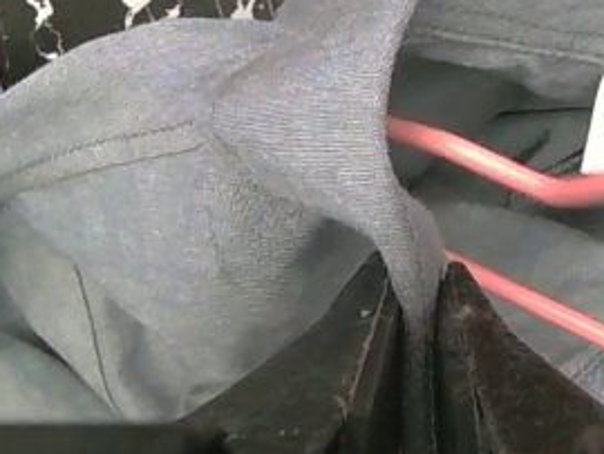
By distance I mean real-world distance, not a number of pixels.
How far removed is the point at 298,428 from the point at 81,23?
32.6cm

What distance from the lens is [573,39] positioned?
21.8 cm

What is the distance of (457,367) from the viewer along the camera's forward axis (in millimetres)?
97

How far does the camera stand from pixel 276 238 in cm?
16.2

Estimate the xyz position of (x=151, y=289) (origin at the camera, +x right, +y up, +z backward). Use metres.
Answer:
(-0.029, -0.012, -0.183)

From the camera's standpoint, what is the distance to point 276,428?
7.9 cm

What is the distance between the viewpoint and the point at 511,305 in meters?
0.246

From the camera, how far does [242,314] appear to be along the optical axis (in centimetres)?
17.9

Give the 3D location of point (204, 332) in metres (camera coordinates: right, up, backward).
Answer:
(-0.019, -0.021, -0.185)

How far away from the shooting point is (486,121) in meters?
0.265

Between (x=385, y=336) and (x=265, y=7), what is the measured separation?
0.264 metres

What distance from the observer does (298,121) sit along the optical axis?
0.125 meters

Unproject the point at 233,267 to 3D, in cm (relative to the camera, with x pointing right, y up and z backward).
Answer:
(-1.2, -0.7, -17.1)

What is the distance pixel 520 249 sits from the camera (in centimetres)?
26.4

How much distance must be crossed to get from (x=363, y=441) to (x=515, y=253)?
0.617ft
